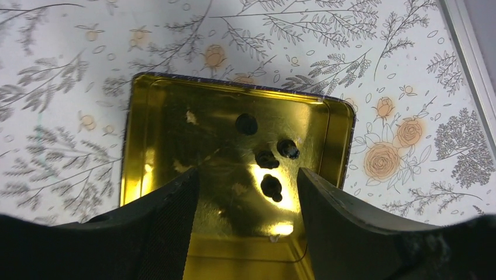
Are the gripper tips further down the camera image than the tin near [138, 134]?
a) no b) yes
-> b
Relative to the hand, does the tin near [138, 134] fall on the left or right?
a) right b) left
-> b
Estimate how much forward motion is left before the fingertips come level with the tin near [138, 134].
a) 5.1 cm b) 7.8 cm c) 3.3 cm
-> a
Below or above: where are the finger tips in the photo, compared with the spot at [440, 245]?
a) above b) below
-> a
